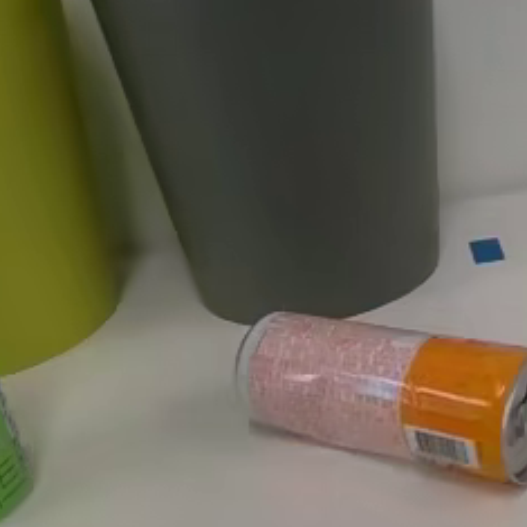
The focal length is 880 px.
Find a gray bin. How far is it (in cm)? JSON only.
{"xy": [281, 86], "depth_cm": 43.6}
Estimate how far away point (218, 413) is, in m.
0.44
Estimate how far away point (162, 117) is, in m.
0.47
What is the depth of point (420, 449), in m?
0.35
